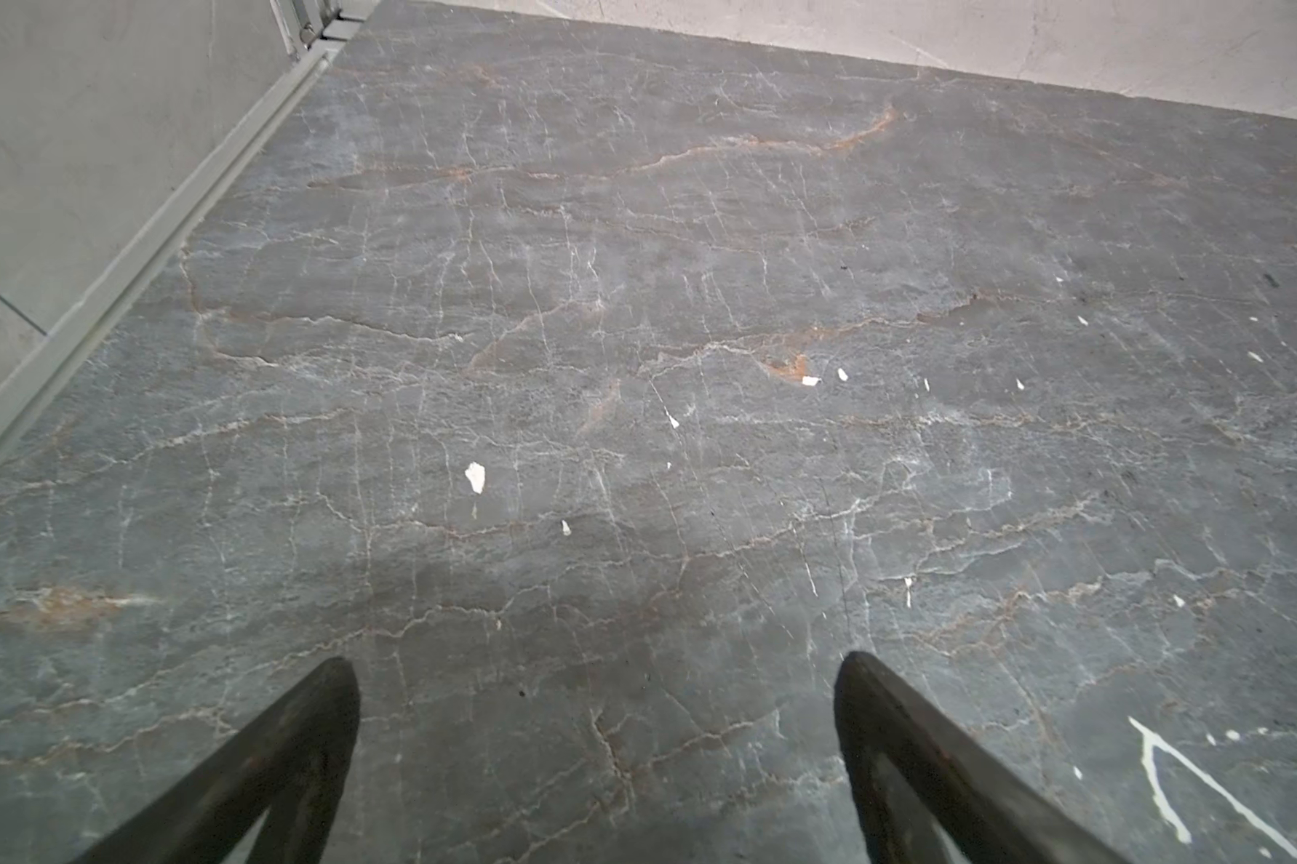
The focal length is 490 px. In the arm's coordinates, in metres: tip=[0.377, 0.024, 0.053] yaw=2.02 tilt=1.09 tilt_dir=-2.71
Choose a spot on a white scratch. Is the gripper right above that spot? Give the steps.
White scratch: at (1154, 740)
Going straight down, the gripper lands at: (587, 719)
Gap right in the picture ~ 0.155 m
Gap up in the picture ~ -0.005 m
Picture right, in the arm's axes = (cos(yaw), sin(yaw)) = (cos(2.02), sin(2.02)) = (-0.434, 0.901)
Picture up, in the arm's axes = (-sin(yaw), cos(yaw)) = (-0.901, -0.434)
Move = gap right * picture right + gap up * picture up = 0.155 * (-0.434, 0.901) + (-0.005) * (-0.901, -0.434) = (-0.063, 0.142) m
Target = tip + move = (0.377, 0.024) + (-0.063, 0.142) = (0.314, 0.166) m
Distance to move = sqrt((-0.063)**2 + 0.142**2) = 0.155 m
Lined up (within 0.02 m)? 0.155 >= 0.02, so no
